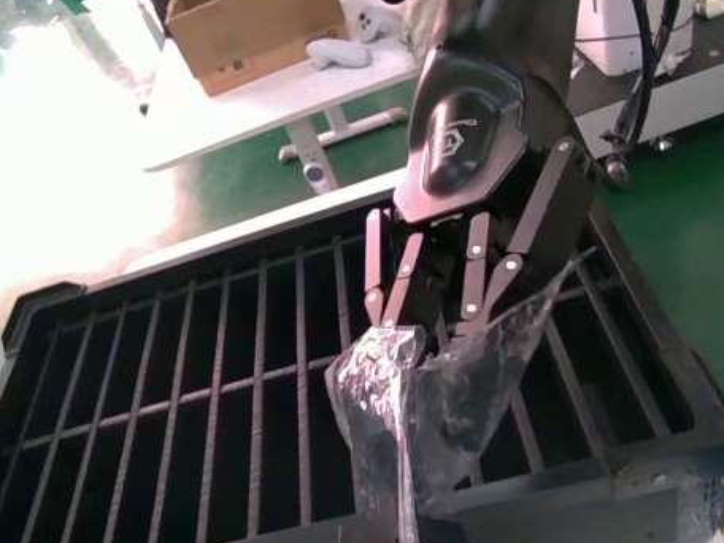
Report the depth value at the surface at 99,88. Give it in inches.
149

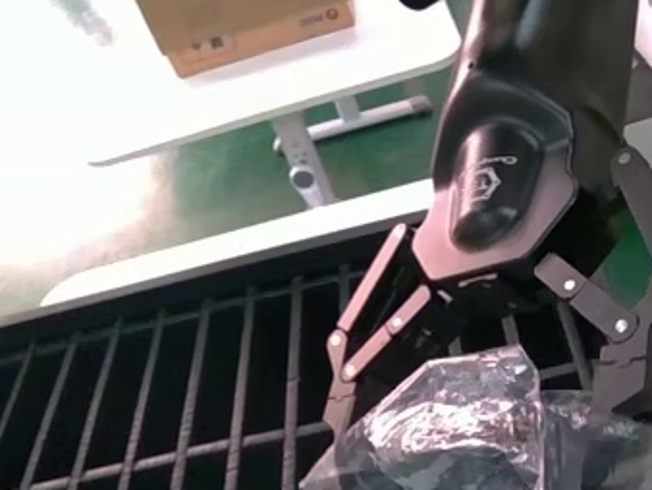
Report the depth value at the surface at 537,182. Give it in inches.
11

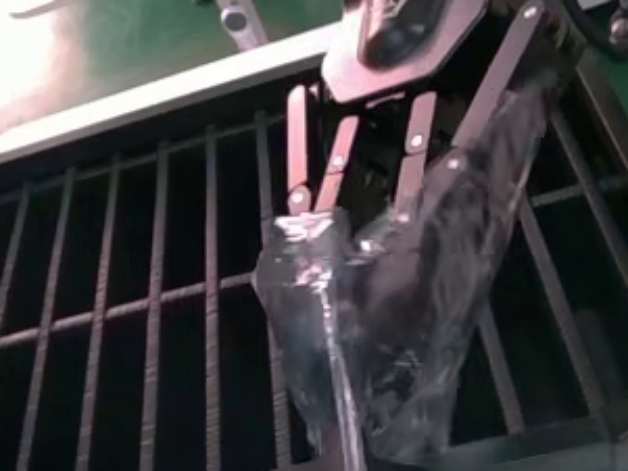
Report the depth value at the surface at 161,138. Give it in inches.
25

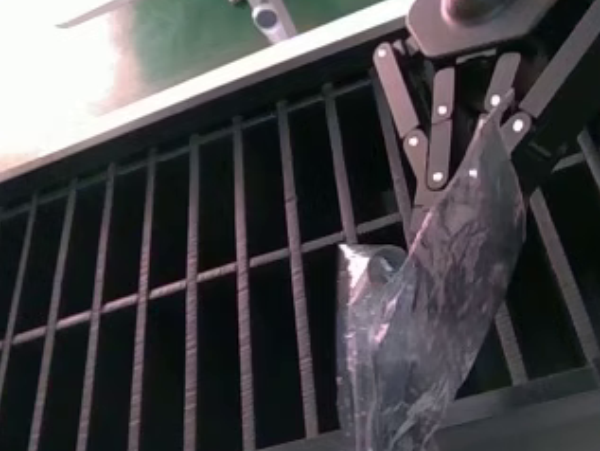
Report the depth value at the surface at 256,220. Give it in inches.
21

